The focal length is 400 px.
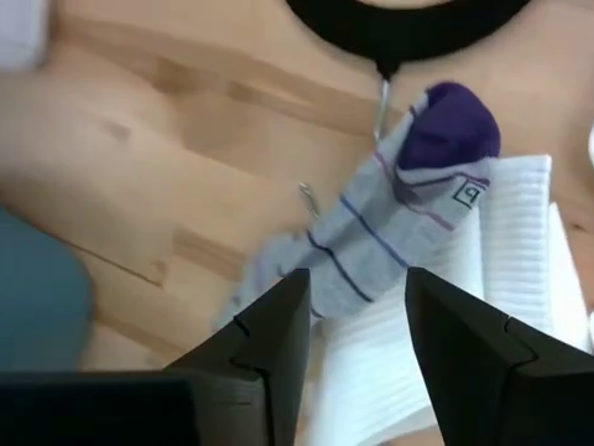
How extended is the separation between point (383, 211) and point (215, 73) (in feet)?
0.412

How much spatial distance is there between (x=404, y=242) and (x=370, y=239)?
0.048 ft

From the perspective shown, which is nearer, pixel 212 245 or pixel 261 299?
pixel 261 299

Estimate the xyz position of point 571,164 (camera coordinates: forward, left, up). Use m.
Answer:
(0.174, -0.126, 0.027)

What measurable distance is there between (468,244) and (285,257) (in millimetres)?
83

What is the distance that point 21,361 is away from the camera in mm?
225

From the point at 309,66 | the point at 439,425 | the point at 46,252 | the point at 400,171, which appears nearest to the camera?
the point at 439,425

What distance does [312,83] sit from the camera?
0.678 ft

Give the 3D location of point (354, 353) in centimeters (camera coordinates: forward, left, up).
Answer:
(18.9, -2.8, -6.2)

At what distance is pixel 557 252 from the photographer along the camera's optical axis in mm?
167

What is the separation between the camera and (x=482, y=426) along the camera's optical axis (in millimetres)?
65

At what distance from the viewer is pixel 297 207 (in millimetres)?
221

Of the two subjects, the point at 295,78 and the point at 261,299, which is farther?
the point at 295,78

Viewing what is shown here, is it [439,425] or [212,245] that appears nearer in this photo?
[439,425]

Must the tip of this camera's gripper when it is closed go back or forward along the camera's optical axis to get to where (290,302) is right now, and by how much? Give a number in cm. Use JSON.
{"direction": "back", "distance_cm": 2.5}

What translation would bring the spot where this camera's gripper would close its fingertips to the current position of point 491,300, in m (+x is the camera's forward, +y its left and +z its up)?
(0.058, -0.065, -0.014)

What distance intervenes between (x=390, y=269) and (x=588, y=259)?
0.328 feet

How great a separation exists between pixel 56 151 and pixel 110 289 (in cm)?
9.4

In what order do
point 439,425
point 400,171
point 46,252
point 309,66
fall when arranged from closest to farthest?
point 439,425 < point 400,171 < point 309,66 < point 46,252

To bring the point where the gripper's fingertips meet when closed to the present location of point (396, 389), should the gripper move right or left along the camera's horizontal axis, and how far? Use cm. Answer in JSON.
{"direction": "right", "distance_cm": 2.9}

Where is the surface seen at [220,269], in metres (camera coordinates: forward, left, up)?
(0.243, 0.045, -0.028)

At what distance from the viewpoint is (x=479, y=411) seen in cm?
6.5

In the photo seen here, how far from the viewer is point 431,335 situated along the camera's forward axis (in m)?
0.084

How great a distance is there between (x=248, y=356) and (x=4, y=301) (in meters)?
0.206

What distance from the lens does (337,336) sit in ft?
0.628

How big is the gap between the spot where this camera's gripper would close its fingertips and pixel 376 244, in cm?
6.0

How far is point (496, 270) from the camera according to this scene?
16.4 cm
